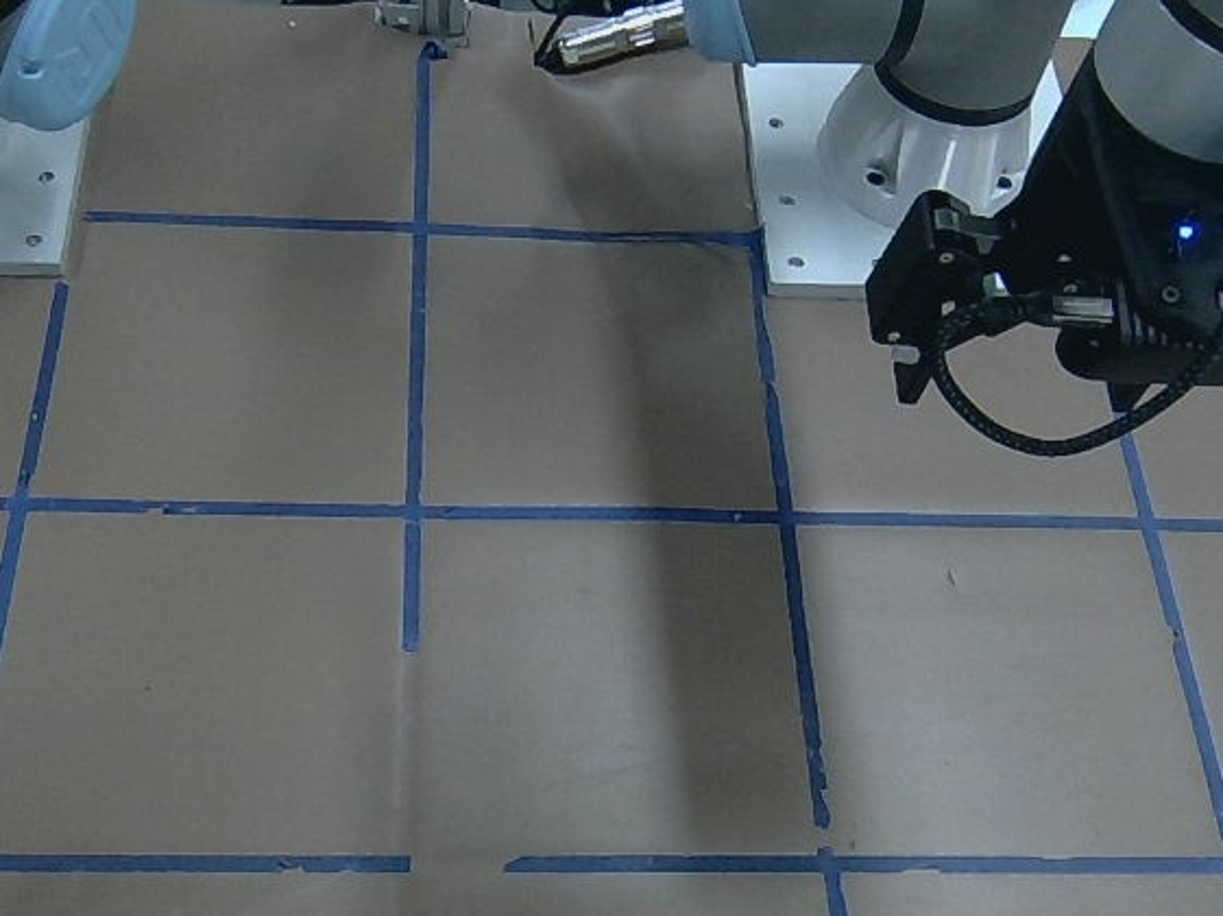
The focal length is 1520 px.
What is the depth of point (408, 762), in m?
0.88
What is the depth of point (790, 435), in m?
1.01
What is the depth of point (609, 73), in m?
1.17
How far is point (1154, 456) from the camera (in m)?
1.02
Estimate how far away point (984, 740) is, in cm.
90.6
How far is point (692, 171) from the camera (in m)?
1.14
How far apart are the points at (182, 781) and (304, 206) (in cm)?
45.8
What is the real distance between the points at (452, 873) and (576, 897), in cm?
7.1
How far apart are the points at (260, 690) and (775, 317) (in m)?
0.45
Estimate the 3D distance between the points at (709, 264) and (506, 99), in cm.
21.8
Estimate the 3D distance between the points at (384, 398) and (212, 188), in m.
0.23
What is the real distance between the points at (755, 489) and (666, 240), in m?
0.22
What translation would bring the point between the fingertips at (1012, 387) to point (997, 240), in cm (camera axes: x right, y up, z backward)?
-3.4, 3.8, 9.1
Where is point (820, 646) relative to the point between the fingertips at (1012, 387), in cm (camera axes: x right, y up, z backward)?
-2.4, -11.1, -29.6
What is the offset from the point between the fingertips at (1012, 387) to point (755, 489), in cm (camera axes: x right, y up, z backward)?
-5.7, -0.9, -34.9
